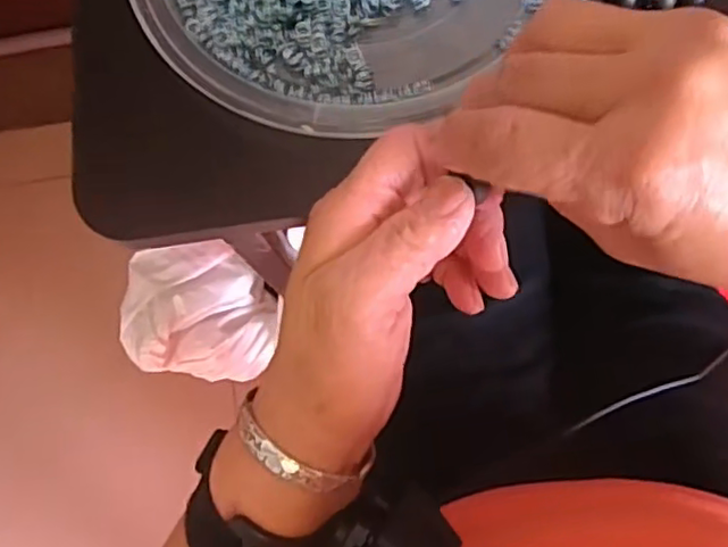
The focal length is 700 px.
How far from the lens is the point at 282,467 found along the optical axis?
0.248 metres

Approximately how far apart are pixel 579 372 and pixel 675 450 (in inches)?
3.04

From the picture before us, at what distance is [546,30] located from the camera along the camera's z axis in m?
0.199

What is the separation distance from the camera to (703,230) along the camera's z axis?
6.96 inches

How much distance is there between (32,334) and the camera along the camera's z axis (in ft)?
4.202

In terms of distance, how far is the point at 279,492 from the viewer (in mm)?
250

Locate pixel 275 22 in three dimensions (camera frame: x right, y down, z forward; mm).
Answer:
(-42, -123, 340)

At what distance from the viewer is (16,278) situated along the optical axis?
124.4 cm

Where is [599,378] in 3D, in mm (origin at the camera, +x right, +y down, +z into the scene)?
(162, 70, 471)

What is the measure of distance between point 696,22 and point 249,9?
22.7 centimetres

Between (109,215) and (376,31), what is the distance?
0.523 ft

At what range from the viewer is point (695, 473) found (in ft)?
1.427

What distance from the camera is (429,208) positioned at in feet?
0.776

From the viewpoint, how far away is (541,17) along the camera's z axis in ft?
0.663

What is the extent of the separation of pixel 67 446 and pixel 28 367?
0.161 meters

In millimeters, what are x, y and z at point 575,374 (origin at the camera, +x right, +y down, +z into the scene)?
(149, 69, 481)

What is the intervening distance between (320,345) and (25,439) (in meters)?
1.241

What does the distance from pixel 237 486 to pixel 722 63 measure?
0.671ft
